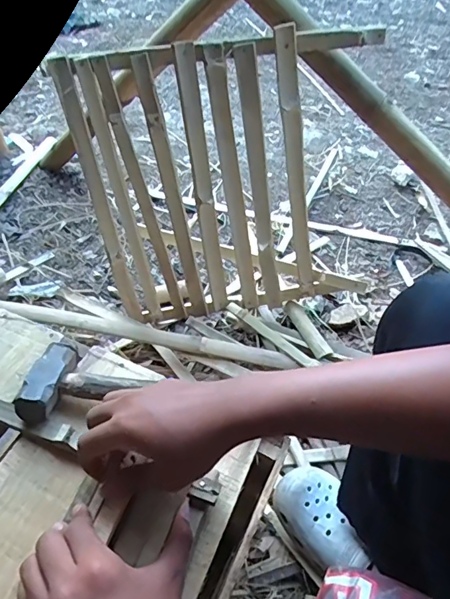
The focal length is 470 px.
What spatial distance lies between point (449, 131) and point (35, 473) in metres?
1.555

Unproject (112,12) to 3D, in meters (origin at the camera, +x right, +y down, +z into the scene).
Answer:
(-0.497, -1.268, 2.073)

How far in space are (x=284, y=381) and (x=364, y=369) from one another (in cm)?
5.9

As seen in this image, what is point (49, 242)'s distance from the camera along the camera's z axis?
111.6 centimetres

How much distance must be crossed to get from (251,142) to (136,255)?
294 mm

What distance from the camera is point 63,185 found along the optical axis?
124.1cm

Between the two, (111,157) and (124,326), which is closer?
(111,157)

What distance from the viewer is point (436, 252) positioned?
112.5 centimetres

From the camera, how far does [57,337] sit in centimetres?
52.3

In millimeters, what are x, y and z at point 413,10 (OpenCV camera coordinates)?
(883, -1353, 2198)

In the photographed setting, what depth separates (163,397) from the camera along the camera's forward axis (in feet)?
1.220

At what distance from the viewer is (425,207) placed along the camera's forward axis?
123.9 centimetres

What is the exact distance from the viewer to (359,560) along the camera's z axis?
24.72 inches

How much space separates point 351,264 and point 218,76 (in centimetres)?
59.1

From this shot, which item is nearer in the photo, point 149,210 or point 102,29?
point 149,210

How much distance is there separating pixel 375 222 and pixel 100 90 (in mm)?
780

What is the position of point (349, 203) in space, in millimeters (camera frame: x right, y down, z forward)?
(331, -255, 1254)

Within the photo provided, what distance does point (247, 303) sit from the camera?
37.35 inches

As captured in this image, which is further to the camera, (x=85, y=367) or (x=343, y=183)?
(x=343, y=183)

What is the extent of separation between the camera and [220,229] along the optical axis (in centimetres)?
84.0

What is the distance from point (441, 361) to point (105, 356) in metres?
0.338

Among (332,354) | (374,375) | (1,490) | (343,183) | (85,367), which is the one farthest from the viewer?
(343,183)

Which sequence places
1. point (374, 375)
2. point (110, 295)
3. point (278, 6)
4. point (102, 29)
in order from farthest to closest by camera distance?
1. point (102, 29)
2. point (110, 295)
3. point (278, 6)
4. point (374, 375)
